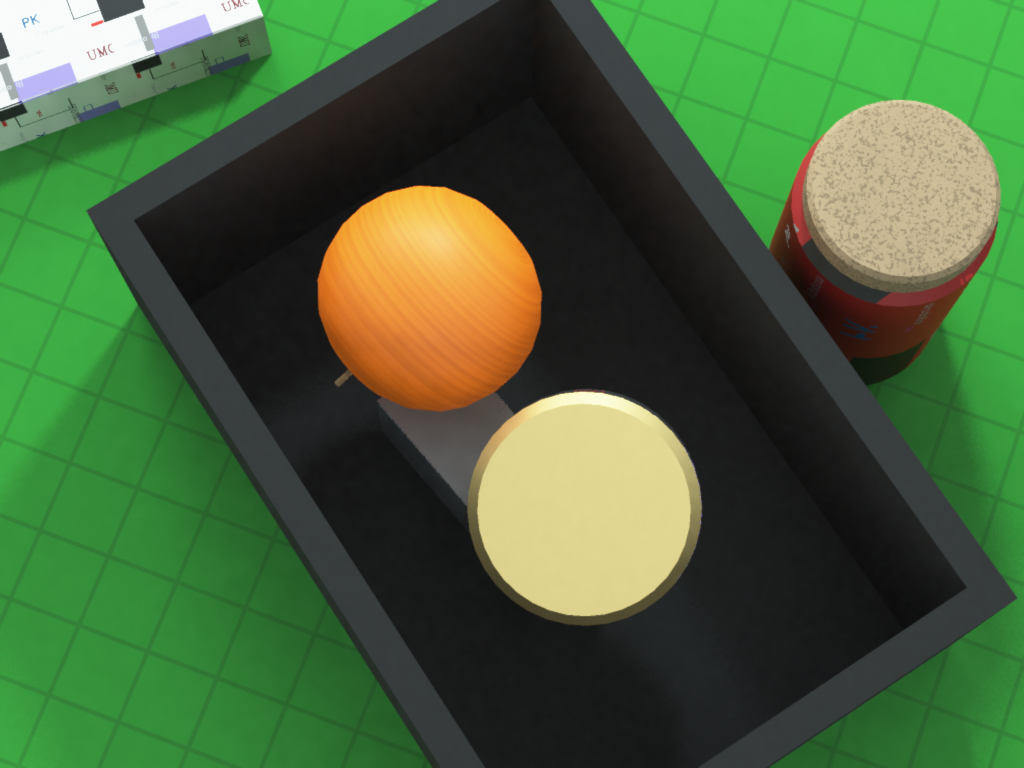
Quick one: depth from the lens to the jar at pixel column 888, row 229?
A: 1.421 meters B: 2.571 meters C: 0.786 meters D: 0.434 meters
C
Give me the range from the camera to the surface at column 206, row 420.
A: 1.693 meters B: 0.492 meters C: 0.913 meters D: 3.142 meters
C
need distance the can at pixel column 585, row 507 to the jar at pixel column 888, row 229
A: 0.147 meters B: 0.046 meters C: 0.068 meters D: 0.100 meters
A
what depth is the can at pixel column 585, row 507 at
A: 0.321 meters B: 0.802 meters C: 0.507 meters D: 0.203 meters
B
